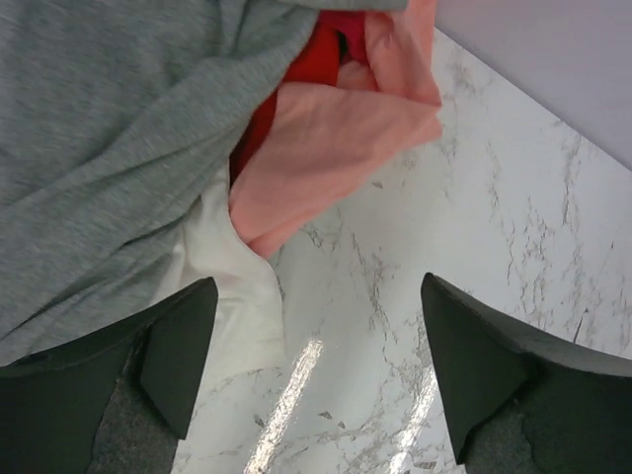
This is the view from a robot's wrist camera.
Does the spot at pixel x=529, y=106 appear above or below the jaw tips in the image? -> above
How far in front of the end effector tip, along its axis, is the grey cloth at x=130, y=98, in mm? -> approx. 138 mm
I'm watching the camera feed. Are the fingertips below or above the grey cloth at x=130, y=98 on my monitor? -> below
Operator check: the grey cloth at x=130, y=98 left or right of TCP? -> left
